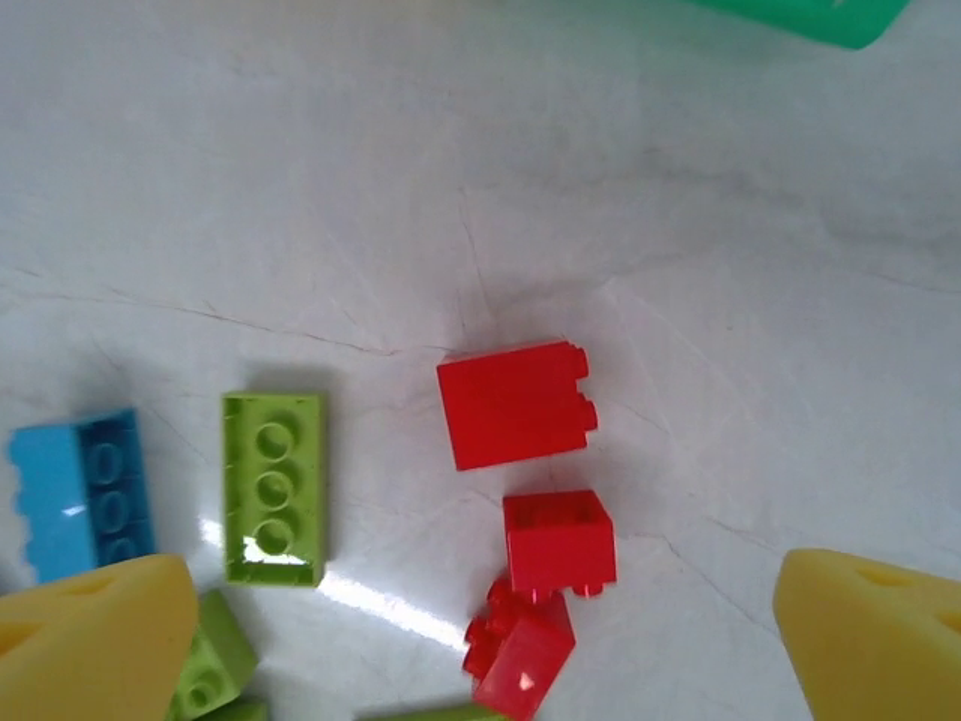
The lime green brick @ x=275, y=434: how far in front of the fingers, along the direction the hand points? Report lengths in mm. Just the number.
=> 94
Gripper aimed at the red lego @ x=515, y=406, within 37 mm? Yes or no?
=> Yes
how far ahead along the gripper direction is the red lego @ x=515, y=406
Report lengths in mm. Just the number.
=> 78
how far sideways is the lime green brick @ x=275, y=434 from the tool tip
Report lengths in mm. Just the number. Use signs: + is right.
=> -67
